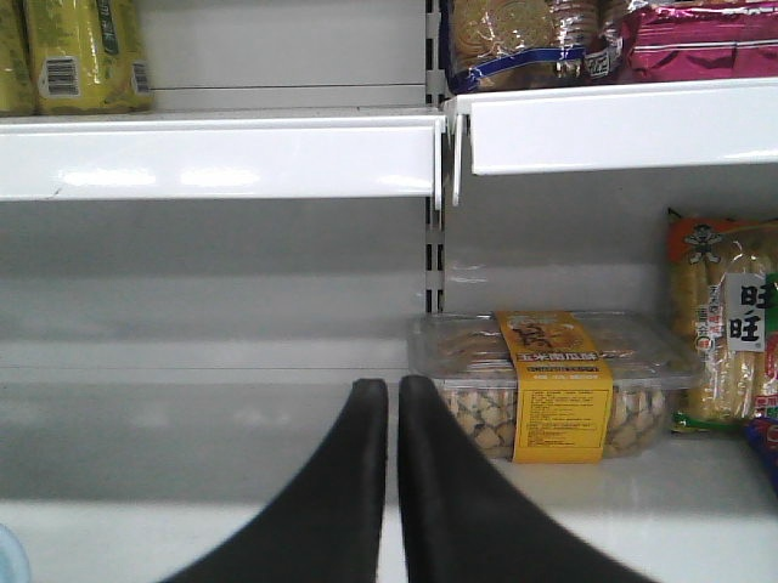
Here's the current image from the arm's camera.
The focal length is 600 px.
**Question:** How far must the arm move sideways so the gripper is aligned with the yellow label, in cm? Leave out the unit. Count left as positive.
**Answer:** -12.9

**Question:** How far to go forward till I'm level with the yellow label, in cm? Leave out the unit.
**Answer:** 30.2

